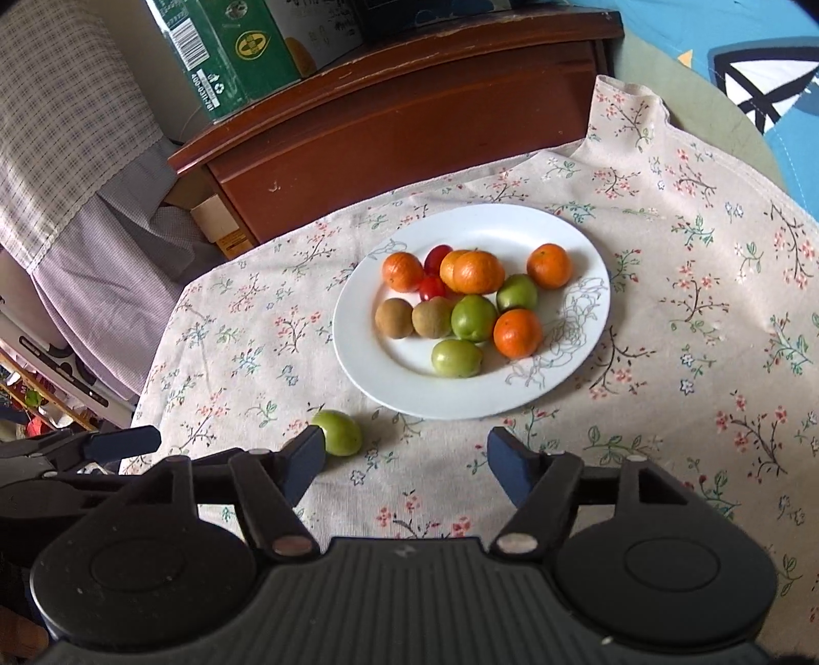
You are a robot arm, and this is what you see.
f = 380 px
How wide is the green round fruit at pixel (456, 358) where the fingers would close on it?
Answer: 31 millimeters
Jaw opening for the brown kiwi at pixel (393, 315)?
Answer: 26 millimeters
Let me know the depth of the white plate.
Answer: 248 millimeters
